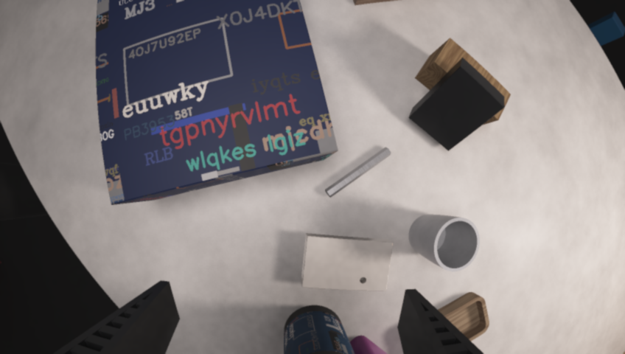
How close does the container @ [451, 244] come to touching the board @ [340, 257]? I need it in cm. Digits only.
2.0
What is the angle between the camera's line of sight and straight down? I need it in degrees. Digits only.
5
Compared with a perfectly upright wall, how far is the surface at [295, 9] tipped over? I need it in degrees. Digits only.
90
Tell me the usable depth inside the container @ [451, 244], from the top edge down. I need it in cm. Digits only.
5.2
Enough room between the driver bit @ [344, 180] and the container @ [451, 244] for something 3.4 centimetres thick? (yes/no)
Yes.
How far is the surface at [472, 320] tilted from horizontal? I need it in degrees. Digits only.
0
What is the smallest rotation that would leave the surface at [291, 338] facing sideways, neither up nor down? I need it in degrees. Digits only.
0
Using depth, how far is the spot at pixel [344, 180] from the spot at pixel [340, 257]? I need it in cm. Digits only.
6.7
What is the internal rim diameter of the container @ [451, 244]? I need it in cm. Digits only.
3.9
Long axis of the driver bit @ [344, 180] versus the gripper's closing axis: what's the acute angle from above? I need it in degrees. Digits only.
35
